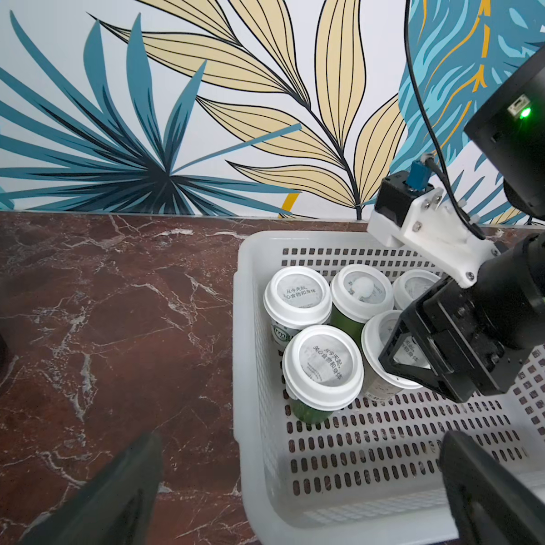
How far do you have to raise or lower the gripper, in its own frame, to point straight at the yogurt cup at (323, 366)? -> 10.4 cm down
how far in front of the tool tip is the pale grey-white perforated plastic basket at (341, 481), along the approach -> about 10.4 cm
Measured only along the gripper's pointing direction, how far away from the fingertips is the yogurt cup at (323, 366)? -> about 14.3 cm
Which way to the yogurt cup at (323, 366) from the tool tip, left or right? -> right
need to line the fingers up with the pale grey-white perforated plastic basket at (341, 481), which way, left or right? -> right
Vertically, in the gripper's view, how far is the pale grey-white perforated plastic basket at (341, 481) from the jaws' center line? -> 19.5 cm down
